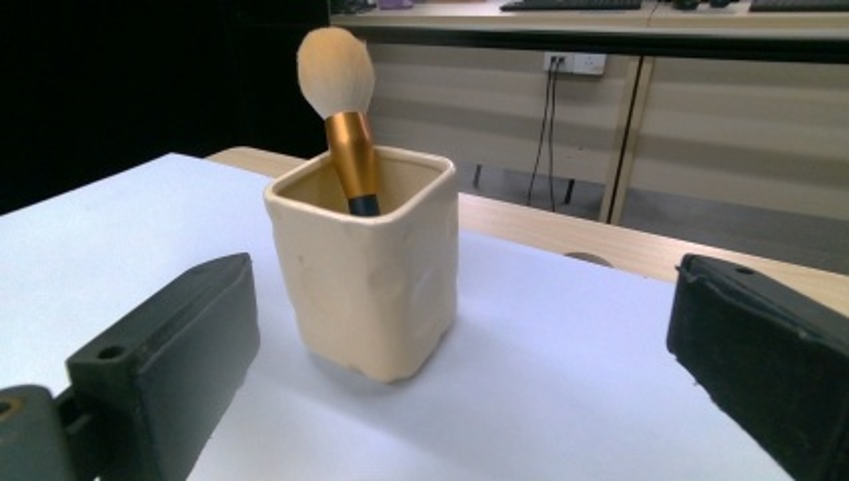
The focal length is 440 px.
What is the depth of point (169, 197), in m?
0.466
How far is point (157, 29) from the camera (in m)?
1.246
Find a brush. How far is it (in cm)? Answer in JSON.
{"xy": [335, 63], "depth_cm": 22.7}
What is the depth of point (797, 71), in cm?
105.6
